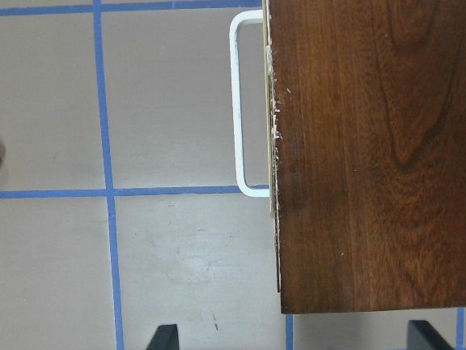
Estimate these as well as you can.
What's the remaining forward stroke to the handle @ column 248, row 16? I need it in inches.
7.7 in or so.

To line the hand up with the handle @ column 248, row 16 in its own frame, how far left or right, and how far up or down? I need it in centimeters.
The sideways and vertical offset from the gripper's axis to the handle @ column 248, row 16 is 2.5 cm left and 19.6 cm up.

